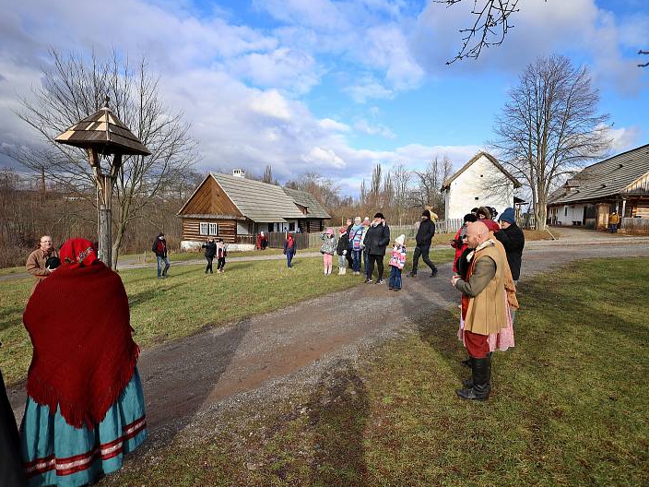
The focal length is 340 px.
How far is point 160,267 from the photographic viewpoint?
1466cm

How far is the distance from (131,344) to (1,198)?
121 ft

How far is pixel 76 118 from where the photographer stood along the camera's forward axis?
15955 millimetres

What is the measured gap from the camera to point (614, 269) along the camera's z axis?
1058 cm

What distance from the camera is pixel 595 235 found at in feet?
76.4

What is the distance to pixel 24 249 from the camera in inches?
1127

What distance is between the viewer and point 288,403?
3736mm

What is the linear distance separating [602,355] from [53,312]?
618 centimetres

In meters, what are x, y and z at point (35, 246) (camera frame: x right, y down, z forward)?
(-24.57, 0.29, 29.65)

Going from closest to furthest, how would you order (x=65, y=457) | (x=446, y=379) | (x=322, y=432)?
(x=65, y=457) < (x=322, y=432) < (x=446, y=379)

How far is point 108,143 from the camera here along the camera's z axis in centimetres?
619

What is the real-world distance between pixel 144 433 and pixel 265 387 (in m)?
1.51

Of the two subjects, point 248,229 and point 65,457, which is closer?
point 65,457

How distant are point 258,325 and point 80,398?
4.31 meters

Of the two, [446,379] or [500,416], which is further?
[446,379]

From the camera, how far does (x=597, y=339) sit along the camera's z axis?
5079 mm

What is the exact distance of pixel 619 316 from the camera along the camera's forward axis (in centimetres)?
611

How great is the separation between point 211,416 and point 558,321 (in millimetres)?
5891

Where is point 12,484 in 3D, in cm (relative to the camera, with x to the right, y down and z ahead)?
(-164, 127, 184)

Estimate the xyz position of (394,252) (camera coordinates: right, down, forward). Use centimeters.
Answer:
(178, 23, 857)

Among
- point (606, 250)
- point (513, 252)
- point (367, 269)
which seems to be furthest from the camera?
point (606, 250)

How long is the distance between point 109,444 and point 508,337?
3828 millimetres

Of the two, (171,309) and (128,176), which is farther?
(128,176)
